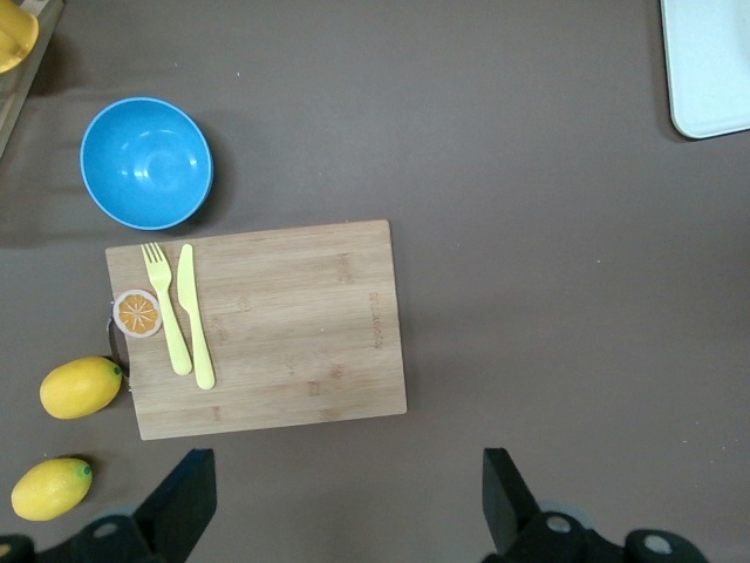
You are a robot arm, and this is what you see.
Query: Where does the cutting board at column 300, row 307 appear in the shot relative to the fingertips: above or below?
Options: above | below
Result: above
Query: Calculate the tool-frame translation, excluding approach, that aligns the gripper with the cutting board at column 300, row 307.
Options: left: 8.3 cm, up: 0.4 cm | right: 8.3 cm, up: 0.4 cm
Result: left: 8.3 cm, up: 0.4 cm
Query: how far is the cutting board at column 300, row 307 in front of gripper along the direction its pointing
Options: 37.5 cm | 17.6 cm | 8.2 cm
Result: 37.5 cm
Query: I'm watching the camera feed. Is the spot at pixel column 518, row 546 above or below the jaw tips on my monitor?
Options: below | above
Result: below
